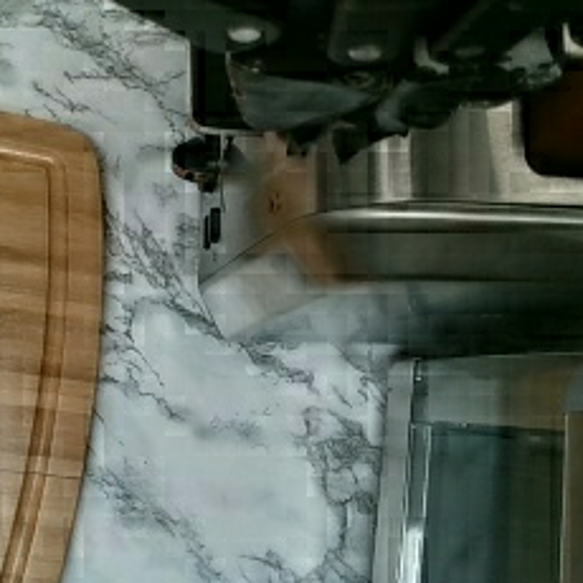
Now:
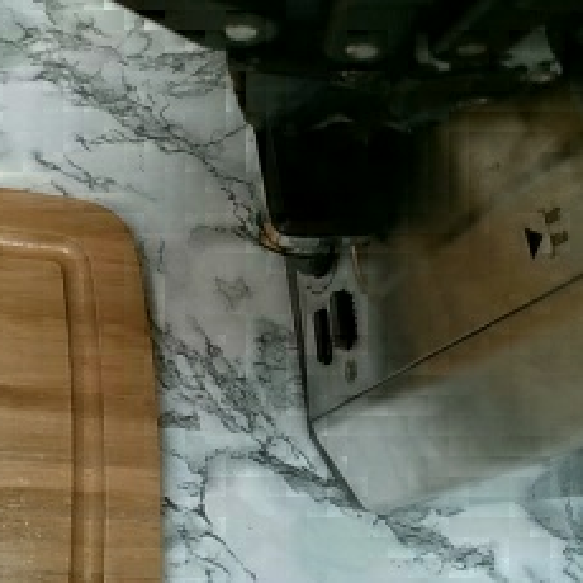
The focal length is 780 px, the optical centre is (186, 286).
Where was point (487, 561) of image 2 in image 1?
[308, 379]
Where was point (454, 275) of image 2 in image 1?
[252, 212]
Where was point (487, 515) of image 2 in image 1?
[314, 352]
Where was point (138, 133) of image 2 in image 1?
[108, 71]
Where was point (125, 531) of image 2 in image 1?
[76, 340]
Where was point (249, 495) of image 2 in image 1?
[160, 327]
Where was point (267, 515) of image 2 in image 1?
[170, 340]
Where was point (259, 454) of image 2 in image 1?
[170, 302]
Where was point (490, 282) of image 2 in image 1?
[261, 221]
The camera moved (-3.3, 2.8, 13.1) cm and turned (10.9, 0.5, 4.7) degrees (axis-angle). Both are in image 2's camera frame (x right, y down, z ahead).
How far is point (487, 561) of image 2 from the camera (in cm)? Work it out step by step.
Match in image 1: (308, 379)
Lens distortion: small
With the camera's turn undone = (308, 379) rotated by (-10.9, -0.5, -4.7) degrees = (320, 524)
Shift in x = 320 - 487 = -167 px
Pixels from centre = 320 - 186 = 134 px
Depth = (focal length · move right - pixels from centre · move ahead) / shift = (780 · (-3.3) - 134 · 13.1) / (-167) = (-2574 - 1755.4) / (-167) = -4329.4 / (-167) = 25.9 cm
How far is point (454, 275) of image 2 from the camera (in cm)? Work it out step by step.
Match in image 1: (252, 212)
Lens distortion: small
With the camera's turn undone = (252, 212) rotated by (-10.9, -0.5, -4.7) degrees = (245, 356)
Shift in x = 245 - 454 = -209 px
Pixels from centre = 245 - 186 = 59 px
Depth = (focal length · move right - pixels from centre · move ahead) / shift = (780 · (-3.3) - 59 · 13.1) / (-209) = (-2574 - 772.9) / (-209) = -3346.9 / (-209) = 16.0 cm
